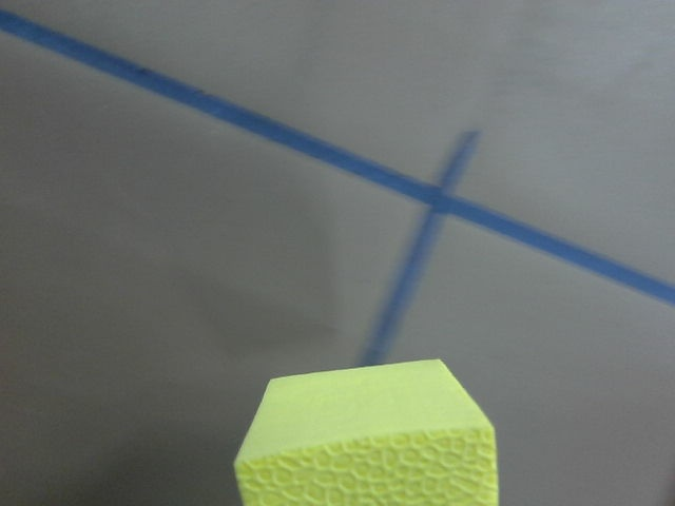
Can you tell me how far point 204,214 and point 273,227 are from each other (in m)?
0.035

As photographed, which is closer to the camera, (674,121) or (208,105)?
(208,105)

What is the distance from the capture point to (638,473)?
0.271m

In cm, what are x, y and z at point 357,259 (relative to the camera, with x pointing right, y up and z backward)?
(1.0, -0.2, -25.5)

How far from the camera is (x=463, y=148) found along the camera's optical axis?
10.23 inches

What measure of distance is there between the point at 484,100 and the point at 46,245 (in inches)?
9.26

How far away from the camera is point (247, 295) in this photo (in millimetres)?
250

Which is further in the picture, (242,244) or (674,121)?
(674,121)

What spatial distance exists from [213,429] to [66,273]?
0.107 metres

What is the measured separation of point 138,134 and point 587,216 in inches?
9.44

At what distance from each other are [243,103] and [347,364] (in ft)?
0.473

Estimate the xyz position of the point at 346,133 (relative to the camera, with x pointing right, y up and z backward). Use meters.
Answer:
(0.004, 0.064, -0.255)

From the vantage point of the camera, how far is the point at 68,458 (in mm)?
242

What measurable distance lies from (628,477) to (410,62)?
256 mm

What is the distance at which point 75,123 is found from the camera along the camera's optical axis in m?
0.243

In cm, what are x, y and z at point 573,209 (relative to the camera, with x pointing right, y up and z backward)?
(12.7, 2.5, -26.6)

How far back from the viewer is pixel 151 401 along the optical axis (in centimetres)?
24.6

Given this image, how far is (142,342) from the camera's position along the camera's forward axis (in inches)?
9.66

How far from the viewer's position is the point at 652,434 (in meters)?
0.271

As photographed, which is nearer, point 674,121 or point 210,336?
point 210,336

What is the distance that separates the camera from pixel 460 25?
0.850 ft
